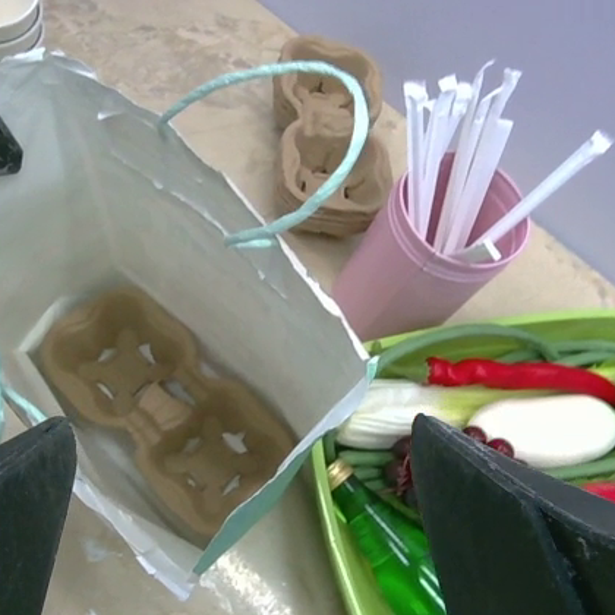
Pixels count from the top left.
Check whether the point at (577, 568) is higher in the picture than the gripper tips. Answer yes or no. no
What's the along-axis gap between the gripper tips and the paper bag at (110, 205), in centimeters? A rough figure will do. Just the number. 22
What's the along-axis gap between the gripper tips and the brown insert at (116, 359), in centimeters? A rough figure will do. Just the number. 22
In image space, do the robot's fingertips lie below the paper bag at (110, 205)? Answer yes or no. yes
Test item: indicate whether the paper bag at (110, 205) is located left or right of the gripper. left
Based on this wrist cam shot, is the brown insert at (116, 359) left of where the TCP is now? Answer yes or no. yes
